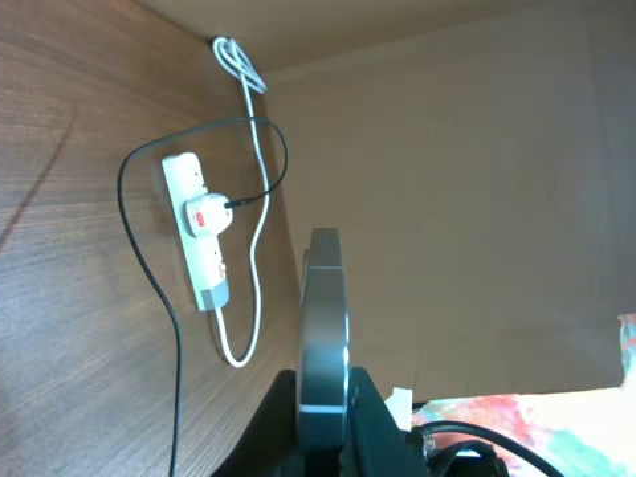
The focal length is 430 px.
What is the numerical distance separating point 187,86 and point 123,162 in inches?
8.34

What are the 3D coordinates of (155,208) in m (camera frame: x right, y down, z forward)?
(-0.188, -0.035, 0.498)

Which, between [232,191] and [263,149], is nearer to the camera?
[232,191]

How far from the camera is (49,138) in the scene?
1.209ft

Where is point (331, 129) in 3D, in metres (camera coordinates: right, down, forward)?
(0.029, -0.227, 0.892)

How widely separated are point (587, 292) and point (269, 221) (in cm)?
64.3

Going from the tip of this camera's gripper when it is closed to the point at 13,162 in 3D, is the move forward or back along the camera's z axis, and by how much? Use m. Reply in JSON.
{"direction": "forward", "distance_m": 0.237}

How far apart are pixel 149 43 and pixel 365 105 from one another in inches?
17.86

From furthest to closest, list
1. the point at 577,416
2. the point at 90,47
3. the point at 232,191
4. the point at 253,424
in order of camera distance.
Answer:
the point at 577,416
the point at 232,191
the point at 90,47
the point at 253,424

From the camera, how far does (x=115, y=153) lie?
1.466 ft

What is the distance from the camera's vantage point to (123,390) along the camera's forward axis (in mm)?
410

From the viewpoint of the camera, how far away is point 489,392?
927 millimetres

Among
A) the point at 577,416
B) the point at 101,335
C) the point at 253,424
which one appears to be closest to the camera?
the point at 253,424

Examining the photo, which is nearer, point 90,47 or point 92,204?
point 92,204

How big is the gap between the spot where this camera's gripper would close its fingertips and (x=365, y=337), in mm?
895

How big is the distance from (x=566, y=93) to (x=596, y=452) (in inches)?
89.90

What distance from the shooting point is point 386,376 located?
0.972 meters

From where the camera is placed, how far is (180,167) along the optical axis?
20.81 inches

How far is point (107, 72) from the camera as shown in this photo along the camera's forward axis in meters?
0.450

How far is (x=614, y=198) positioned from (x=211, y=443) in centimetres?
80.3

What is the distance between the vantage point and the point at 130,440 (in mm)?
408

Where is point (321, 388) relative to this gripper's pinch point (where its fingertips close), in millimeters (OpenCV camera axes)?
(1, -9, -25)

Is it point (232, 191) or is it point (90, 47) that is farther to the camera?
point (232, 191)

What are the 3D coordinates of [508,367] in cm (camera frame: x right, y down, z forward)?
(40.5, 27.5, 90.6)

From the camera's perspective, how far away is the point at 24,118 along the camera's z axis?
13.66 inches

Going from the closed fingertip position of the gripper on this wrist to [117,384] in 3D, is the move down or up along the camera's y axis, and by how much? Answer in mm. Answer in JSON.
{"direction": "down", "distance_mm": 103}

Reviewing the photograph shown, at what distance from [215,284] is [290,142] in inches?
17.85
